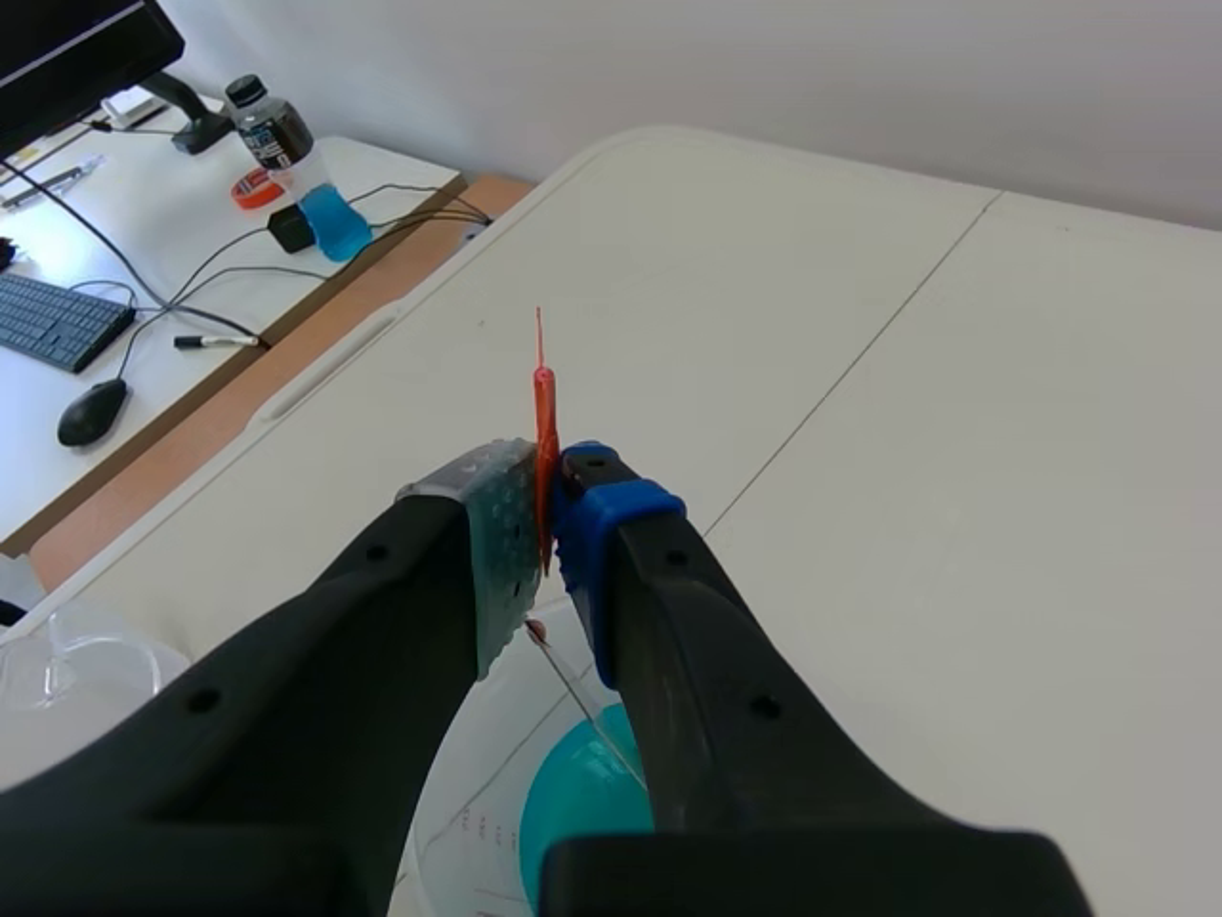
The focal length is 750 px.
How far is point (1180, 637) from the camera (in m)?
0.23
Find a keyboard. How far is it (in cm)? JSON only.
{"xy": [58, 325], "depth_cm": 103.9}
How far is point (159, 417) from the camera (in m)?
0.85
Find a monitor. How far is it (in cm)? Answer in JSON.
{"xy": [69, 52], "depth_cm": 105.4}
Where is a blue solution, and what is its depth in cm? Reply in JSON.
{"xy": [340, 230], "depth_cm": 93.2}
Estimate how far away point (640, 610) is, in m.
0.09
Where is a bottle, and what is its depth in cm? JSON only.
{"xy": [273, 132], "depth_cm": 81.8}
